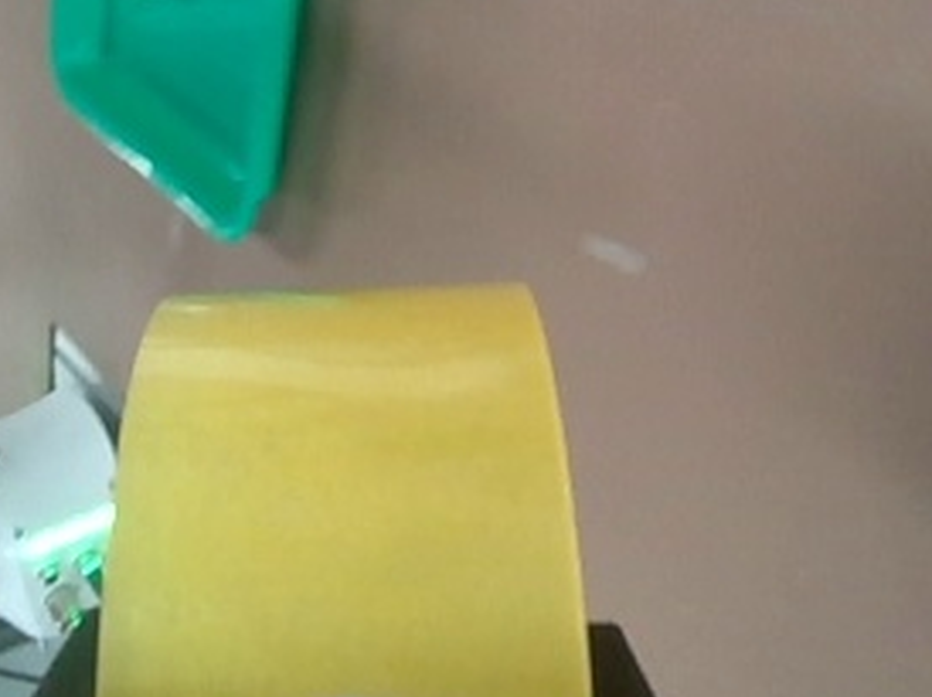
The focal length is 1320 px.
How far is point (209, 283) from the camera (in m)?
0.879
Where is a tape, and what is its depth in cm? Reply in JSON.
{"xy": [345, 678], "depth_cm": 13.9}
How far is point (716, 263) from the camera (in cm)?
54.7
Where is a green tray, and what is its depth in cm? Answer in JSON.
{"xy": [178, 66], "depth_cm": 84.5}
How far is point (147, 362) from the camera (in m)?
0.165
